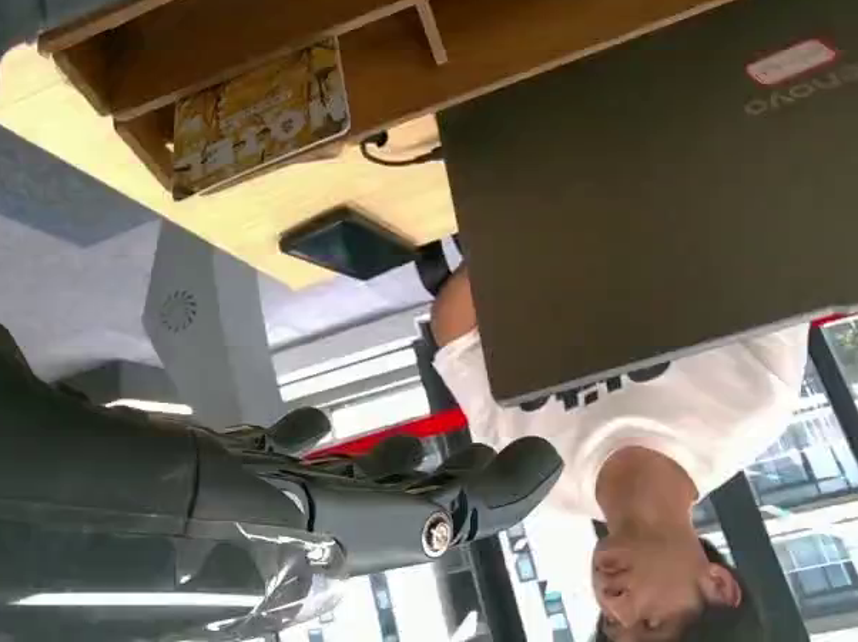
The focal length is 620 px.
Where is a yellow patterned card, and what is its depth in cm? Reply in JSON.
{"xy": [267, 114], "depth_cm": 17.3}
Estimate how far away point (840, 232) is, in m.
0.231
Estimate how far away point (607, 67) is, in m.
0.346
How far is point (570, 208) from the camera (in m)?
0.293
